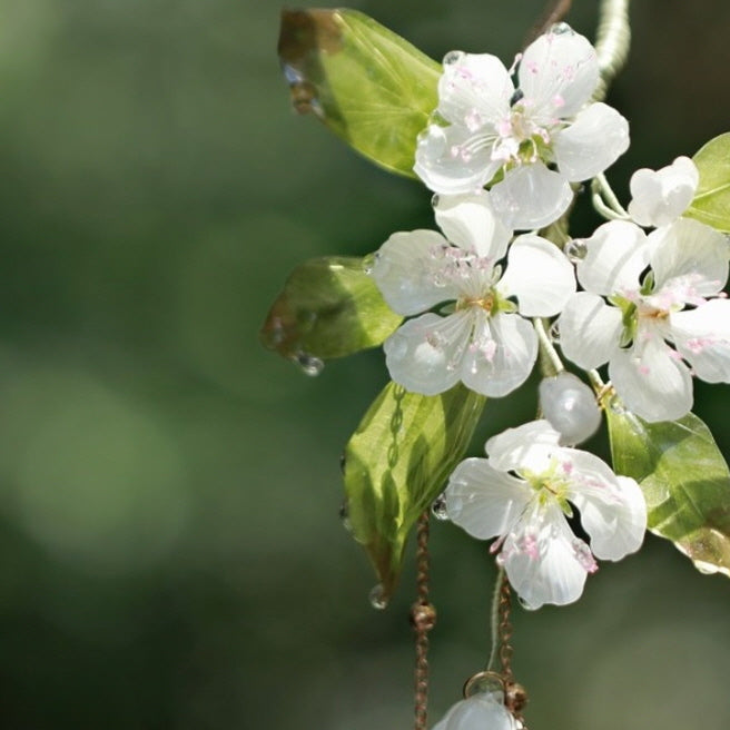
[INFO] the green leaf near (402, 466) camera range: 9 inches
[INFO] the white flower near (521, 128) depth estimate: 9 inches
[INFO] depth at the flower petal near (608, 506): 9 inches
